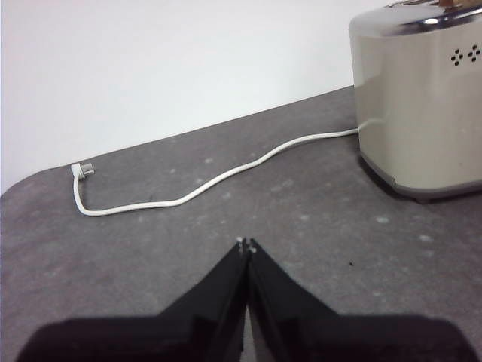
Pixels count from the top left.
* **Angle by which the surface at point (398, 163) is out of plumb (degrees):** 1
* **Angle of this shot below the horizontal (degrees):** 27
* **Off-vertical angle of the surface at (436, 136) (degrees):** 1
